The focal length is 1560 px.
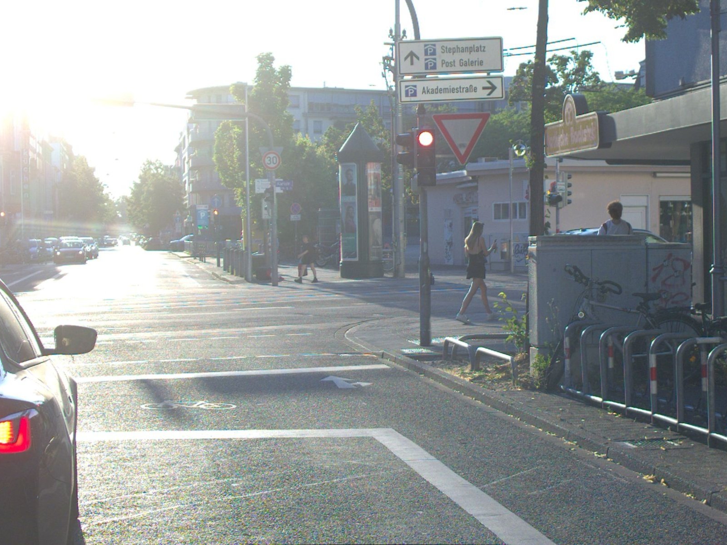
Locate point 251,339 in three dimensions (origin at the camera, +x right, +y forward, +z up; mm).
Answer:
(-1756, 24544, -1056)

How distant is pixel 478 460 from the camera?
11.2 metres

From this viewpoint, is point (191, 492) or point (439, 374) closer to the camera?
point (191, 492)

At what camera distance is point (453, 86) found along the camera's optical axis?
22.0 meters

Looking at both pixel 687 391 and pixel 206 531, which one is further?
pixel 687 391

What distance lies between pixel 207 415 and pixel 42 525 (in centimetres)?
900

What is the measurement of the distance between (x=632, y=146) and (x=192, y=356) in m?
8.20

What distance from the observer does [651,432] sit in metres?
11.9

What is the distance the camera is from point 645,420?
41.9ft

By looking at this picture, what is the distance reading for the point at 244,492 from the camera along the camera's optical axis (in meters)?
9.59

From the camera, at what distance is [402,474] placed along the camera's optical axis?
34.1 feet

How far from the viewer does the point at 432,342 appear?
22890 mm

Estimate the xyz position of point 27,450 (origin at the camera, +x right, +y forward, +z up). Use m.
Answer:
(-1.05, 4.90, -0.56)

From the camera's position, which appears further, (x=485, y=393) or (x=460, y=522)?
(x=485, y=393)

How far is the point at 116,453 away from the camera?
1138 cm

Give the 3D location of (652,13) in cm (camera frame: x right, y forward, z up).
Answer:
(330, 1775, 294)

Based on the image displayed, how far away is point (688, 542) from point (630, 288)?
7.31 meters

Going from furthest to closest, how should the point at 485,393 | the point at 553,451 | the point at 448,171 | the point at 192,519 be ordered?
the point at 448,171
the point at 485,393
the point at 553,451
the point at 192,519

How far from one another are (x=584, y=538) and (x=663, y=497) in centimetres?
152

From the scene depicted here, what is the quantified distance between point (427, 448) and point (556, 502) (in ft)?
8.29

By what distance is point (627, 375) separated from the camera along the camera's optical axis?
1502 cm

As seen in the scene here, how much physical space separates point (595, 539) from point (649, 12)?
10.9 m

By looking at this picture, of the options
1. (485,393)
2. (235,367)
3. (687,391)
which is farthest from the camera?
(235,367)
